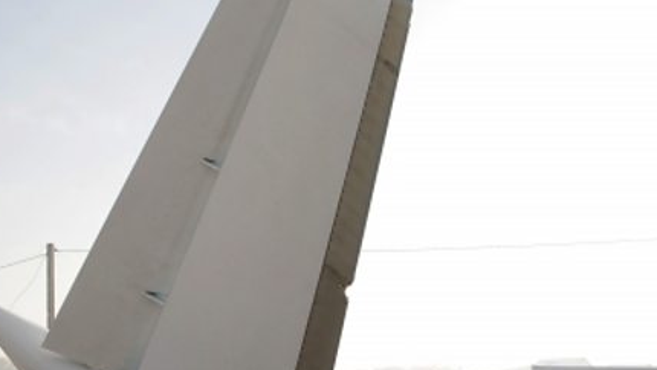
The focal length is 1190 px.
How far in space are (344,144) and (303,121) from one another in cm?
28

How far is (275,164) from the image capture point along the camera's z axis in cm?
645

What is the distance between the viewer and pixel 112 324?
6577 mm

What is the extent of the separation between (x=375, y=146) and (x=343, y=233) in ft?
1.81

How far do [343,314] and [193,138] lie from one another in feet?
4.60

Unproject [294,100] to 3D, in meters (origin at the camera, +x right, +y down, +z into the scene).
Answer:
(-0.18, -0.46, 6.60)

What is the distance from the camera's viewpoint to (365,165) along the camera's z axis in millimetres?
6402

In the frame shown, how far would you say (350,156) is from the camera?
6.40m

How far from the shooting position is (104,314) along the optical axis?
6.59 meters

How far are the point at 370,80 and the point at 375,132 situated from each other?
314 millimetres

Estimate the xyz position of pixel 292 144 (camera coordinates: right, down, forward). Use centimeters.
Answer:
(-19, -22, 648)

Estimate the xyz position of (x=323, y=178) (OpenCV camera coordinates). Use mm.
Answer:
(-25, -35, 6353)

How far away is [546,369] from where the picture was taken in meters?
9.66

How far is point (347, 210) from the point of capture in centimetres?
628

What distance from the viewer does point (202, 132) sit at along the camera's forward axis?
6.76 meters

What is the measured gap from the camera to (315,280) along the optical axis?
6.08 m

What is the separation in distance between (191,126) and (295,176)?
2.48 feet

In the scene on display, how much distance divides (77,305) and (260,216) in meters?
1.17
